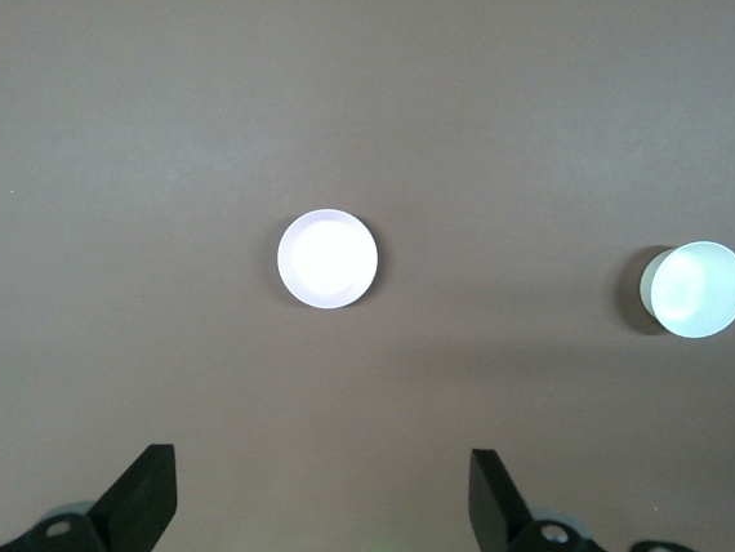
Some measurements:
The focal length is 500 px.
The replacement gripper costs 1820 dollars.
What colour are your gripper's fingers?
Your gripper's fingers are black.
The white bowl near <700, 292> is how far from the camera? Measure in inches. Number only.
25.3
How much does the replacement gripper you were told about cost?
The replacement gripper costs 1820 dollars.
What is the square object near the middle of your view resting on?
It's round, not square, and rests on a plain greyish-brown surface.
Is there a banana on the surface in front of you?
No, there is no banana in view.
